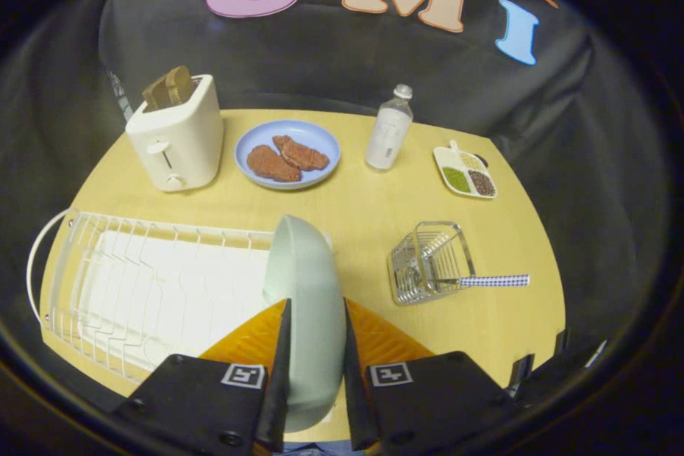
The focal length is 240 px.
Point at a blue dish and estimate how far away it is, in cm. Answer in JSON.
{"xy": [305, 132], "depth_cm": 49.2}
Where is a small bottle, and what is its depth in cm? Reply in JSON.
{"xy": [393, 118], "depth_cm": 35.4}
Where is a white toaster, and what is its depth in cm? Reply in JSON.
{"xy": [175, 132], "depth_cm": 28.4}
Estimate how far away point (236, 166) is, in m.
0.432
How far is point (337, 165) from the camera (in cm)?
45.6
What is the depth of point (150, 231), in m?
0.319
